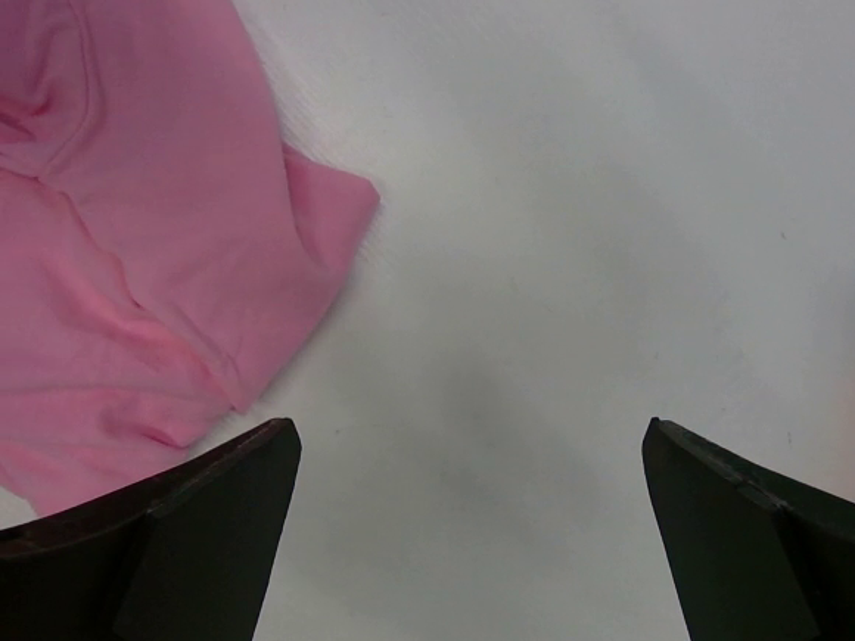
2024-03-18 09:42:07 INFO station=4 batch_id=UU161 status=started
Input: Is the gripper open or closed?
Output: The gripper is open.
Input: On which side, left or right, of the fingers is the pink t-shirt at (133, 265)?
Output: left
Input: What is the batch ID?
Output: The batch ID is UU161.
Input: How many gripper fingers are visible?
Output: Two gripper fingers are visible.
Input: Along the line the hand is pointing, how far ahead of the fingertips does the pink t-shirt at (133, 265) lie?
Output: 8.3 centimeters
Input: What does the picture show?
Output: A crumpled piece of pink fabric lies on a plain white surface, with two dark gripper fingers at the bottom of the view.
